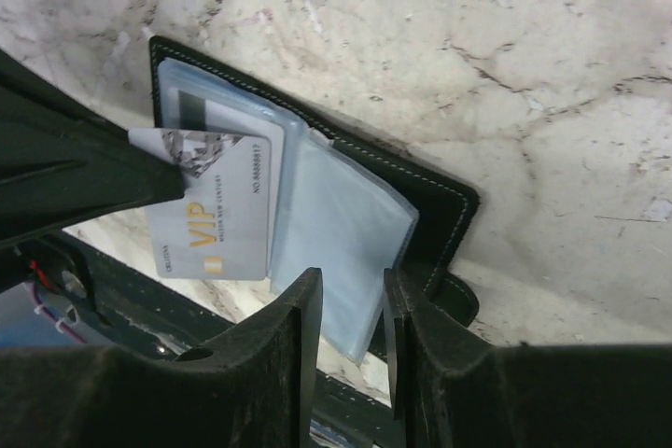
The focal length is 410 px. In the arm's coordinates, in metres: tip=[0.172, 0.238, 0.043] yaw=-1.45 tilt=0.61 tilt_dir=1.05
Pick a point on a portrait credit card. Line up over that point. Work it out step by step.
Portrait credit card: pixel (208, 226)
Spot straight below the gripper: (374, 255)
Error right in the picture ≈ -0.084 m
Error up in the picture ≈ -0.005 m (as if seen from straight overhead; perspective puts the point's pixel above the landing spot)
Picture right, in the arm's axes = (cos(yaw), sin(yaw)) = (cos(-1.45), sin(-1.45)) = (0.121, -0.993)
Picture up, in the arm's axes = (-sin(yaw), cos(yaw)) = (0.993, 0.121)
Move = error right × picture right + error up × picture up = -0.084 × (0.121, -0.993) + (-0.005) × (0.993, 0.121) = (-0.015, 0.083) m
Target = tip + move = (0.172, 0.238) + (-0.015, 0.083) = (0.157, 0.321) m
Length of the move = √((-0.015)² + 0.083²) = 0.084 m
Lined up already (within 0.02 m)? 0.084 ≥ 0.02, so no
